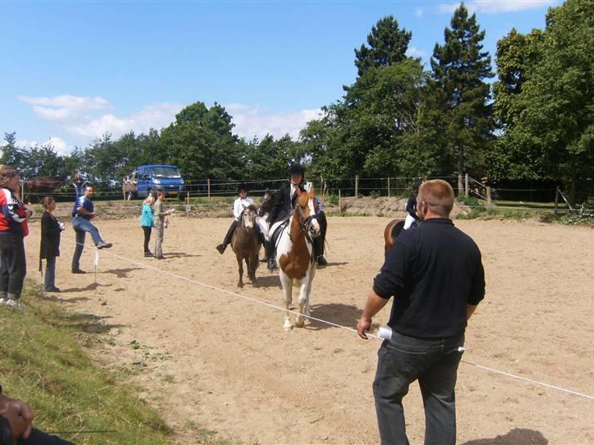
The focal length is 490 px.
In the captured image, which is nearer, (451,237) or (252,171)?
(451,237)

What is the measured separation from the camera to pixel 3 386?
3852 mm

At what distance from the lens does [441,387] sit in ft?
11.5

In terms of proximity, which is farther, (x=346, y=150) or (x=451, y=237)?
(x=346, y=150)

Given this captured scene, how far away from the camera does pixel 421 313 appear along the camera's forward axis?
3.37 meters

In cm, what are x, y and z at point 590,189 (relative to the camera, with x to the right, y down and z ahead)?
(1427, -162, 2381)

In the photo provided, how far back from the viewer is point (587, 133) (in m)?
20.7

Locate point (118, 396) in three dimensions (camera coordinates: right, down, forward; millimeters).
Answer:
(-1760, 1724, 4827)

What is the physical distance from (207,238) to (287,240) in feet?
37.1

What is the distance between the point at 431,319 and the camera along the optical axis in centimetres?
336

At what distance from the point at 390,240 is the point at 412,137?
92.2 feet

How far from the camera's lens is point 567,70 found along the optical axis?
69.3 ft

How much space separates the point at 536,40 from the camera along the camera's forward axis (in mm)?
32701

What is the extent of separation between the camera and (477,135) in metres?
37.9

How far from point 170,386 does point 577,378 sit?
4.83 metres

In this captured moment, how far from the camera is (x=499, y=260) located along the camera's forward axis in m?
13.3

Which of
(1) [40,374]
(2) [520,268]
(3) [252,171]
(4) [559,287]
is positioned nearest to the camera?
(1) [40,374]

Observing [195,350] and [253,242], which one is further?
[253,242]

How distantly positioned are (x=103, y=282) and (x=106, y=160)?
4346 centimetres

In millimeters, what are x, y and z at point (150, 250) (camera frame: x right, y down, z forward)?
(-4713, 913, 15754)

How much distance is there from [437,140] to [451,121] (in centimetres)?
181

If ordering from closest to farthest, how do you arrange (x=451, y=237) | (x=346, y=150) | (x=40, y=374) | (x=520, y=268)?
(x=451, y=237)
(x=40, y=374)
(x=520, y=268)
(x=346, y=150)

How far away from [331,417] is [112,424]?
214 cm
